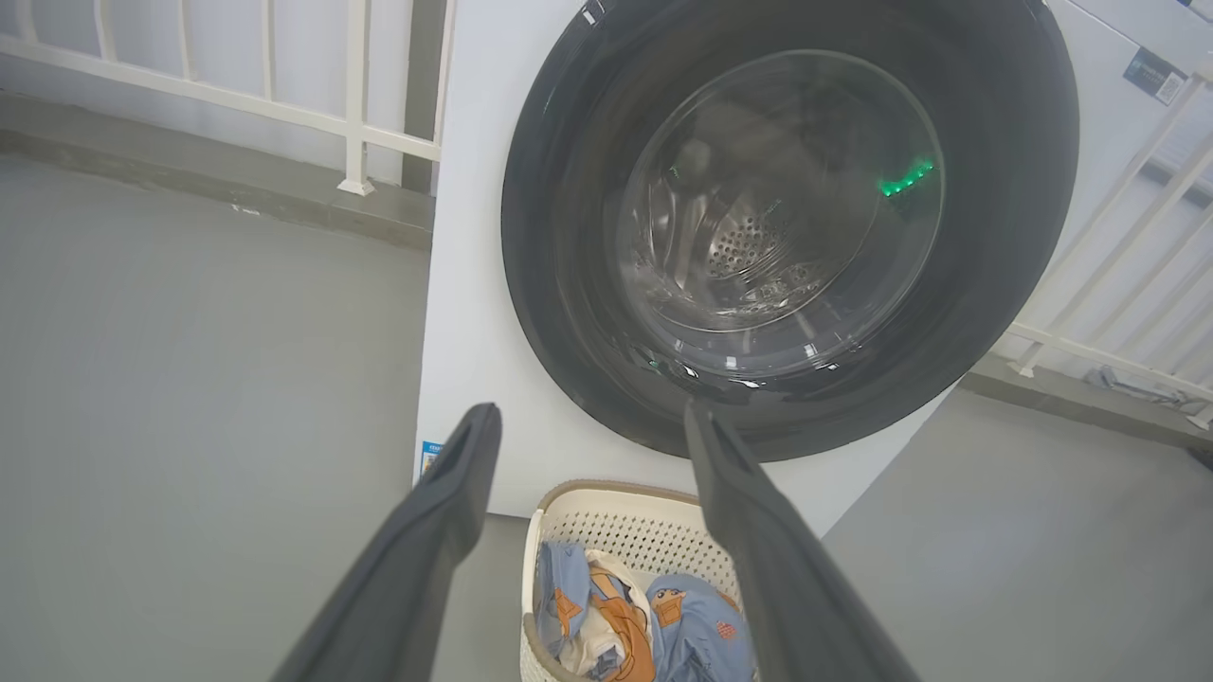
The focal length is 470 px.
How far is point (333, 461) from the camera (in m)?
0.625
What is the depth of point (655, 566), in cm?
60.4
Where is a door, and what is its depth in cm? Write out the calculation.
Location: (570, 312)
Edges: (501, 231), (1059, 231)
Span in the image = 1059 - 501 = 558 px
Physical span ≈ 46.9 cm
Distance from the camera = focal length * physical span / span in the image = 470 * 46.9 / 558 = 39.5 cm
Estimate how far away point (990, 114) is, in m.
0.344
